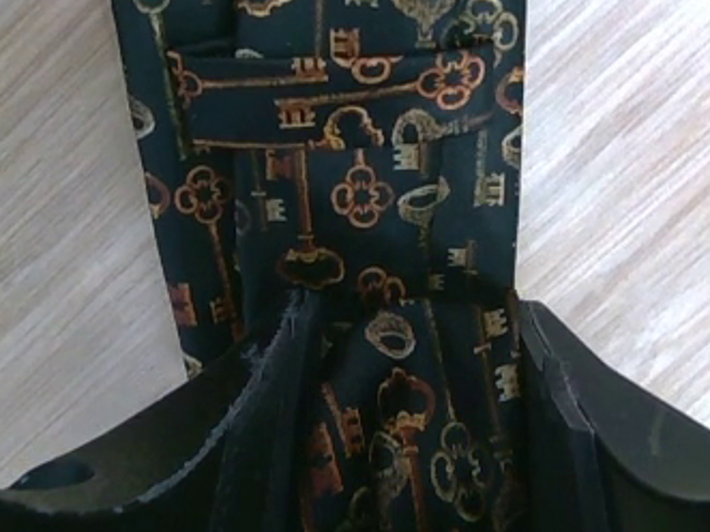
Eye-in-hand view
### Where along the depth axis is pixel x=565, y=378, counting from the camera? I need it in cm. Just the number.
9.9

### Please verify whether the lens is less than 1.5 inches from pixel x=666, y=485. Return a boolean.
false

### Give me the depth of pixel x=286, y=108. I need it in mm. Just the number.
132

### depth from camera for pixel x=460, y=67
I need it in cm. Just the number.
13.3

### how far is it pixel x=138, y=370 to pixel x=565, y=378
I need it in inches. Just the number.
3.4

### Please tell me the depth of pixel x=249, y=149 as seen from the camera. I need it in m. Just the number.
0.137

